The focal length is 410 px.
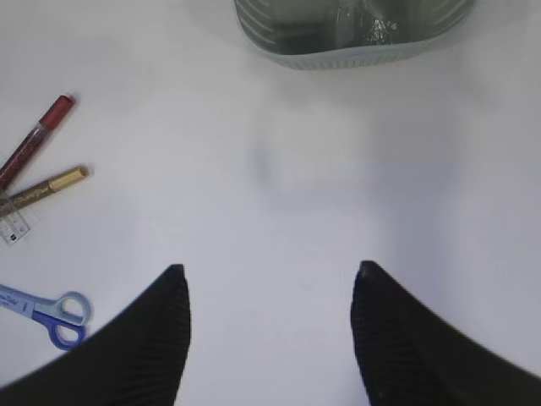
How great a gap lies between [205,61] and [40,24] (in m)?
0.17

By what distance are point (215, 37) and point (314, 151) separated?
13.1cm

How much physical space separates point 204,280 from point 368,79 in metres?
0.22

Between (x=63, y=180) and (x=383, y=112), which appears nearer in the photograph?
(x=383, y=112)

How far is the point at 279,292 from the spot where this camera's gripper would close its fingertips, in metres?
0.25

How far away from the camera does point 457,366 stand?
0.229 ft

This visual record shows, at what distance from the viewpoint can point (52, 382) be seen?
0.212 ft

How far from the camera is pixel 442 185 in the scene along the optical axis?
0.33 m

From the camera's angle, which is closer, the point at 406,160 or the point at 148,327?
the point at 148,327

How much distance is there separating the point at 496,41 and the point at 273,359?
315mm

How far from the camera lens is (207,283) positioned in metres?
0.37

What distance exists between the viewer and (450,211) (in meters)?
0.33

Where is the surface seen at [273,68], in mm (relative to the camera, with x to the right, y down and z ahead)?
(1, -100, 352)

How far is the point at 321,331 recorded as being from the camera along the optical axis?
355mm

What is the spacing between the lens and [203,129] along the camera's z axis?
366 millimetres

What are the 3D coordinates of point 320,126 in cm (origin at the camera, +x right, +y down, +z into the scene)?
(4.1, -5.1, 34.7)

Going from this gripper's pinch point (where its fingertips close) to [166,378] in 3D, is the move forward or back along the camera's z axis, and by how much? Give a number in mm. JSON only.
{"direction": "back", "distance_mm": 26}

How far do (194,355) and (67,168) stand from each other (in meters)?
0.21

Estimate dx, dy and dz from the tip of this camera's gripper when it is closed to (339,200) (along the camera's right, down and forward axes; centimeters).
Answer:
(5.8, -1.4, 22.6)

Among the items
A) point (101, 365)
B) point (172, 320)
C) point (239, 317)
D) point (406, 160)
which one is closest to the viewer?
point (101, 365)

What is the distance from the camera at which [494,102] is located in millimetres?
322

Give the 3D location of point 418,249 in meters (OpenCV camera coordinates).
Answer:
(0.119, 0.051, 0.338)

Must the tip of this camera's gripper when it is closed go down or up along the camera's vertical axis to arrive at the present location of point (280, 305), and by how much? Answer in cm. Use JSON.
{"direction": "down", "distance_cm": 7.8}

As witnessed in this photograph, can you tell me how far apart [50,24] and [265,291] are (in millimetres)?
315

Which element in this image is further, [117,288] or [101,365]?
[117,288]

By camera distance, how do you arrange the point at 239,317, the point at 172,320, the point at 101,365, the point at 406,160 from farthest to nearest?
1. the point at 239,317
2. the point at 406,160
3. the point at 172,320
4. the point at 101,365

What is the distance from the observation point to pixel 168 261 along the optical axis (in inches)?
14.89
